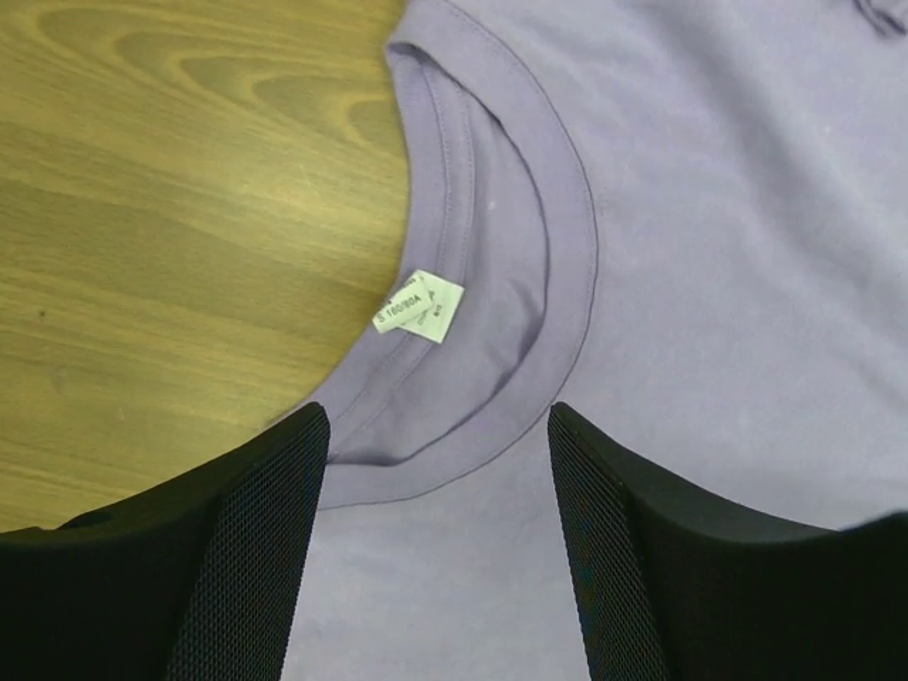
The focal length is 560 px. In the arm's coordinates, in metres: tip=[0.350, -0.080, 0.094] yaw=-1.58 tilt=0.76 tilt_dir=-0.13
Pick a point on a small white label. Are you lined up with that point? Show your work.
Small white label: pixel (412, 301)
Where the gripper would land if lowered vertically: (421, 359)
Error right in the image ≈ -0.003 m
Error up in the image ≈ 0.025 m
Image right, in the arm's axes = (cos(yaw), sin(yaw)) = (cos(-1.58), sin(-1.58)) = (-0.009, -1.000)
Image up, in the arm's axes = (-sin(yaw), cos(yaw)) = (1.000, -0.009)
Move = error right × image right + error up × image up = -0.003 × (-0.009, -1.000) + 0.025 × (1.000, -0.009) = (0.025, 0.003) m
New position = tip + move = (0.350, -0.080) + (0.025, 0.003) = (0.375, -0.077) m
Distance to move = √(0.025² + 0.003²) = 0.025 m
Lined up (within 0.02 m)? 0.025 ≥ 0.02, so no
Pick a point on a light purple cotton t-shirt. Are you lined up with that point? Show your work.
Light purple cotton t-shirt: pixel (660, 185)
Where the gripper would land if lowered vertically: (421, 359)
Error right in the image ≈ 0.101 m
Error up in the image ≈ 0.073 m
Image right, in the arm's axes = (cos(yaw), sin(yaw)) = (cos(-1.58), sin(-1.58)) = (-0.009, -1.000)
Image up, in the arm's axes = (-sin(yaw), cos(yaw)) = (1.000, -0.009)
Move = error right × image right + error up × image up = 0.101 × (-0.009, -1.000) + 0.073 × (1.000, -0.009) = (0.072, -0.102) m
New position = tip + move = (0.350, -0.080) + (0.072, -0.102) = (0.422, -0.182) m
Distance to move = √(0.072² + (-0.102)²) = 0.125 m
Lined up (within 0.02 m)? 0.125 ≥ 0.02, so no
